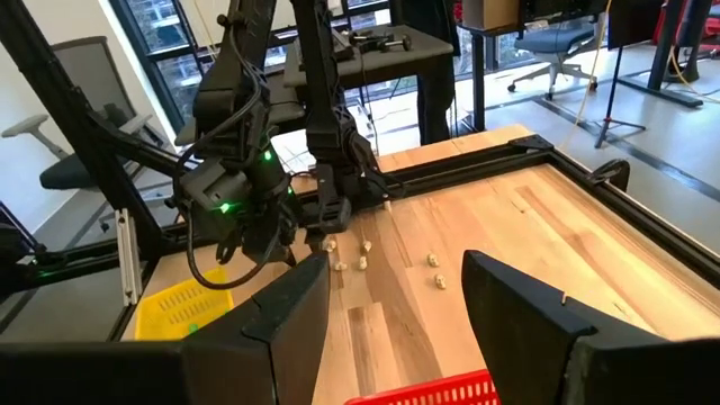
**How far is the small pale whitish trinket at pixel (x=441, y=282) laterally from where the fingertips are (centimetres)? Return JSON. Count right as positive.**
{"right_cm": 8.6}

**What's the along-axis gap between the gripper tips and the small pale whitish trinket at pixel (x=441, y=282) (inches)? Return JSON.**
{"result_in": 12.2}

